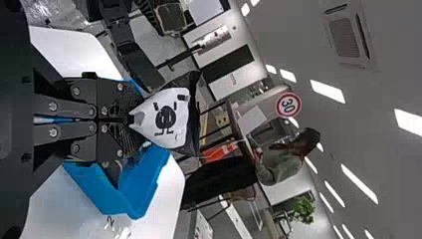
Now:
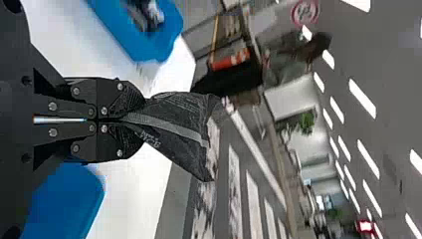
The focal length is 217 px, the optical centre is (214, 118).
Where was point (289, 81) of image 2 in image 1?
[285, 178]
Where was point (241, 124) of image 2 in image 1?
[236, 218]
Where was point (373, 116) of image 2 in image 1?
[375, 202]
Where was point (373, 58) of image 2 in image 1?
[359, 143]
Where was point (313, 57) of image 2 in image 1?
[305, 152]
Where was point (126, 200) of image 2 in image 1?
out of view
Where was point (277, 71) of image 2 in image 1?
[271, 167]
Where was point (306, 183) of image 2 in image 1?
out of view
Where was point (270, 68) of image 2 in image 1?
[263, 163]
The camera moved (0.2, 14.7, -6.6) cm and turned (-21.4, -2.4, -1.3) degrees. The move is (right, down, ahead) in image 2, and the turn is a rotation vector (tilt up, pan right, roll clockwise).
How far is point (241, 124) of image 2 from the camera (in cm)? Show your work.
Match in image 1: (236, 218)
Lens distortion: small
With the camera's turn undone = (236, 218) rotated by (21.4, 2.4, 1.3) degrees = (242, 131)
Disparity in y = 131 − 124 = 7 px, too small to triangulate
Estimated depth ≈ 454.3 cm
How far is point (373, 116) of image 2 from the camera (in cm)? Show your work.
Match in image 1: (375, 202)
Lens distortion: small
With the camera's turn undone = (375, 202) rotated by (21.4, 2.4, 1.3) degrees = (376, 122)
Disparity in y = 122 − 116 = 6 px, too small to triangulate
Estimated depth ≈ 434.4 cm
